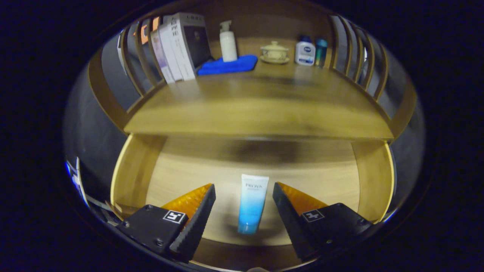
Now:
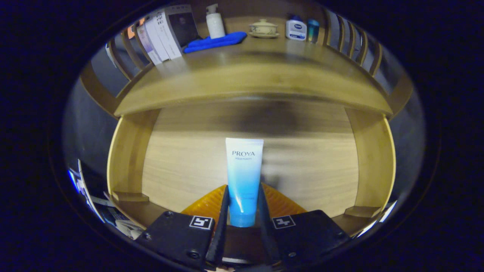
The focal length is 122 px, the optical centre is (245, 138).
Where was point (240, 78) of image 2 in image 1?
[253, 116]
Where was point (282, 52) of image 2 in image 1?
[291, 82]
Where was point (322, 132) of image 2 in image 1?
[326, 162]
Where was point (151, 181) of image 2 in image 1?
[156, 199]
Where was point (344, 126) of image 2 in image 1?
[347, 154]
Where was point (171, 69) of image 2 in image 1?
[184, 93]
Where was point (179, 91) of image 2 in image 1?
[192, 123]
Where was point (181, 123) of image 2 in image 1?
[190, 148]
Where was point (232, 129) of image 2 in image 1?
[241, 160]
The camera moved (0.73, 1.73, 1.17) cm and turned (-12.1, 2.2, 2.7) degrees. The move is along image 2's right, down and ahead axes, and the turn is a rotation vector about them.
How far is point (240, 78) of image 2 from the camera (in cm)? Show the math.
Same point in image 1: (253, 116)
Lens distortion: too large to triangulate
Depth by eye ≈ 11.7 cm
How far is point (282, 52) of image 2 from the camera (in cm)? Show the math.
Same point in image 1: (291, 82)
Lens distortion: too large to triangulate
Depth by eye ≈ 15.3 cm
